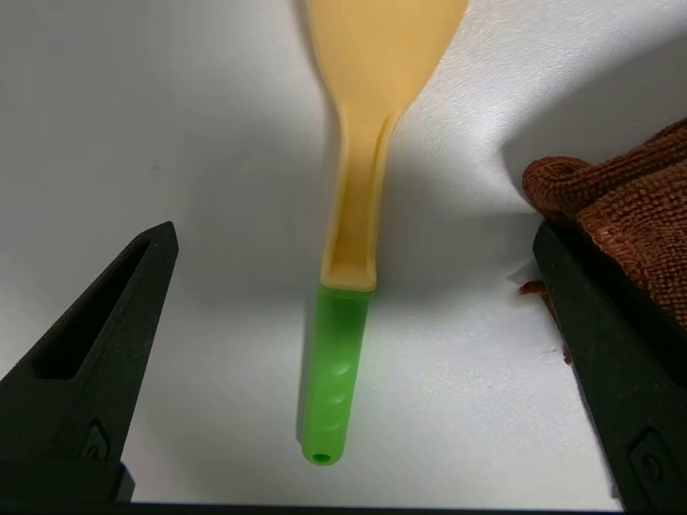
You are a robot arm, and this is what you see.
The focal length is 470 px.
<question>Tell me which of the point at 429,469 and the toy spoon at 346,285 sits nearer to the lens.</question>
<answer>The toy spoon at 346,285.</answer>
